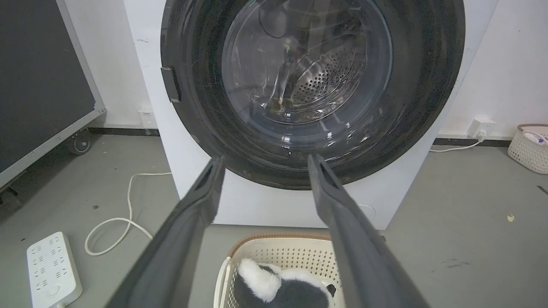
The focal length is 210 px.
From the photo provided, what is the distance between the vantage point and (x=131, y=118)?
1.07m

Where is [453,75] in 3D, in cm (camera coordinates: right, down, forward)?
(29.1, -12.0, 32.1)

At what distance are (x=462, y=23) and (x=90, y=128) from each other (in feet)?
4.95

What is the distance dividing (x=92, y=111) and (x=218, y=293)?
1073mm

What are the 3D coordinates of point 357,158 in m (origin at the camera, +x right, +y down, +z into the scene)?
(0.175, 0.019, 0.426)

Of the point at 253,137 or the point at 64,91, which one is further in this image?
the point at 64,91

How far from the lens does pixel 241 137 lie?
0.44 meters

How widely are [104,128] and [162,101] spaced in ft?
3.22

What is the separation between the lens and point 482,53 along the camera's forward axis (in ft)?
2.66

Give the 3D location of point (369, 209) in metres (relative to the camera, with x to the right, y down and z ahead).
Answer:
(0.269, 0.166, 0.572)

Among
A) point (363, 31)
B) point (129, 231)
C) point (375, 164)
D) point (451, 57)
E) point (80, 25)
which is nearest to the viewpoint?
point (451, 57)

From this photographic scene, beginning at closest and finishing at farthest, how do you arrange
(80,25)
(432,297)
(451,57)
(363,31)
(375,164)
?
1. (451,57)
2. (363,31)
3. (375,164)
4. (432,297)
5. (80,25)

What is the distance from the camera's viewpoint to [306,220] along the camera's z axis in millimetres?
607

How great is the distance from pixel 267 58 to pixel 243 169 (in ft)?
0.77

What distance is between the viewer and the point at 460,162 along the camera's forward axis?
0.95 metres

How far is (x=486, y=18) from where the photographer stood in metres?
0.31

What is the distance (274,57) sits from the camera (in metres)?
0.40

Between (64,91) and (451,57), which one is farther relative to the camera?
(64,91)

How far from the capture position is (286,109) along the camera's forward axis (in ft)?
1.52

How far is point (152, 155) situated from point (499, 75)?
1.62m

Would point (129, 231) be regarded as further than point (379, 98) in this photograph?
Yes

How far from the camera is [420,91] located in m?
0.35

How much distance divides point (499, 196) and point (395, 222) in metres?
0.50
